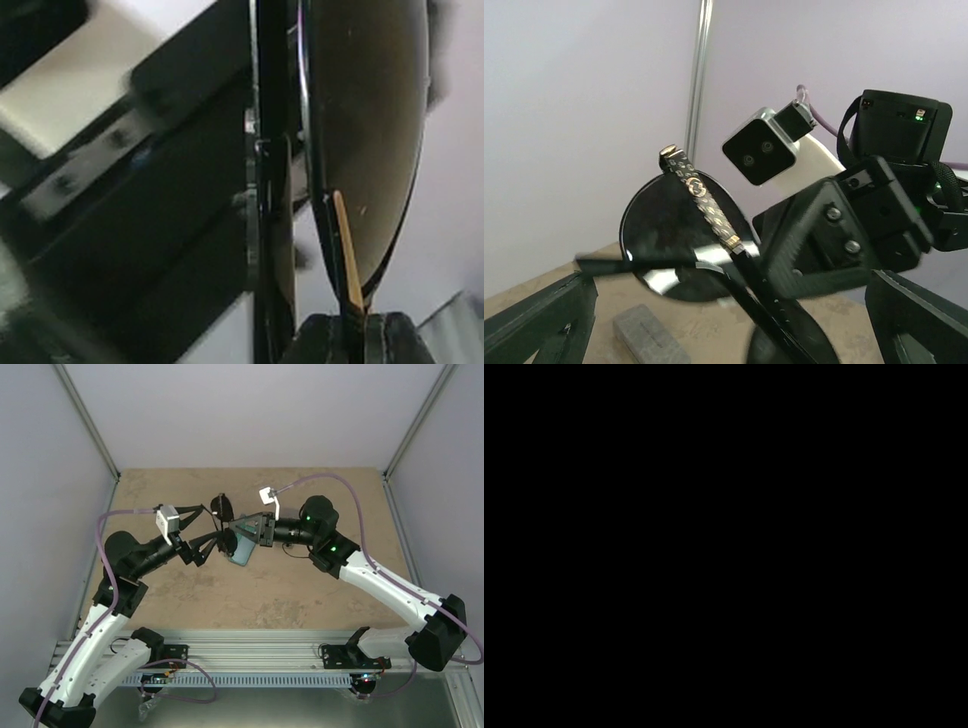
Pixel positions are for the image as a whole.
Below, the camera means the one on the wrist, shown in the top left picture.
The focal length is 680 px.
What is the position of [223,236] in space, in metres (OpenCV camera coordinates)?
(-0.005, 0.015, 0.200)

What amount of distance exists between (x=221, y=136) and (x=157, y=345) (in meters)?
0.061

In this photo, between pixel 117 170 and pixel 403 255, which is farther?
pixel 403 255

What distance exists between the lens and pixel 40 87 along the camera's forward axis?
209 mm

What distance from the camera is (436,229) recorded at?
2.336 ft

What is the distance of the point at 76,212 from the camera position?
0.201m

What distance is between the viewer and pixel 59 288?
0.192 m

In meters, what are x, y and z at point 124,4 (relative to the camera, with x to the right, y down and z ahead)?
(-0.106, -0.163, 0.632)

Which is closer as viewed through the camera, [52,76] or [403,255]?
[52,76]

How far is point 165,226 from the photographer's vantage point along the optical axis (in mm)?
199

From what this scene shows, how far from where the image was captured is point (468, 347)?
0.677 meters

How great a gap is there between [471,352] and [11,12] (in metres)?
0.600

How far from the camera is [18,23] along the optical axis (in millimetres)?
192

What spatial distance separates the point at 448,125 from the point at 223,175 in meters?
0.501

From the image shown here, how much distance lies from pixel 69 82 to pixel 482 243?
23.66 inches

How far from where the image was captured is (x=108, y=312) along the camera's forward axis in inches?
7.69
